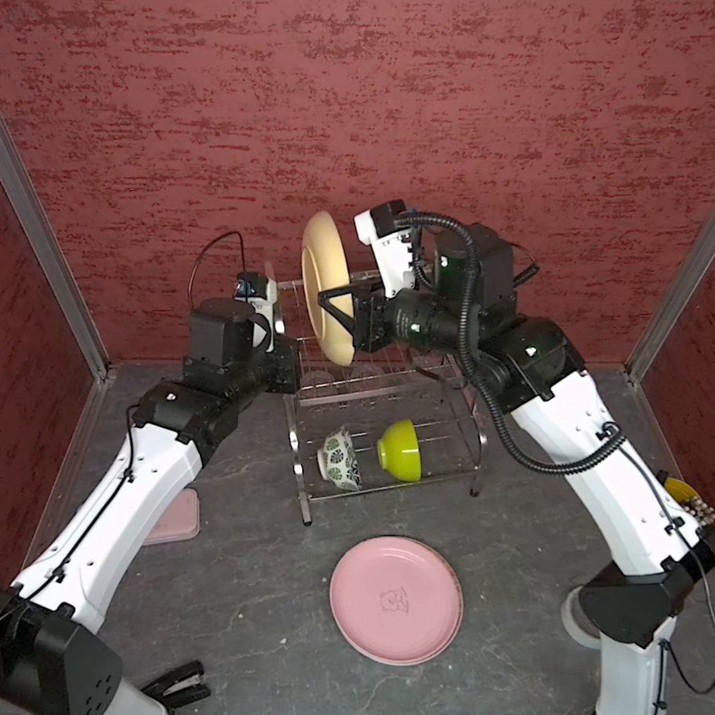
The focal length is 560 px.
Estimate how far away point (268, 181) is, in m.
0.934
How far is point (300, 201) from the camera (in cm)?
96.0
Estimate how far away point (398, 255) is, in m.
0.577
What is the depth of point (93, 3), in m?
0.746
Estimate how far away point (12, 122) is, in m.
0.873
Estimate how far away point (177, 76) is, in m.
0.811
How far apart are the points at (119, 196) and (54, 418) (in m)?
0.436
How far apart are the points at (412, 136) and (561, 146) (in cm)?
23.9
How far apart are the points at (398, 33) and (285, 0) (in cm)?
15.5
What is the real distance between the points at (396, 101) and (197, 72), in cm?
29.1
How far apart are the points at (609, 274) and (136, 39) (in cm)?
89.3
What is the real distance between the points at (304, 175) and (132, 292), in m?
0.436
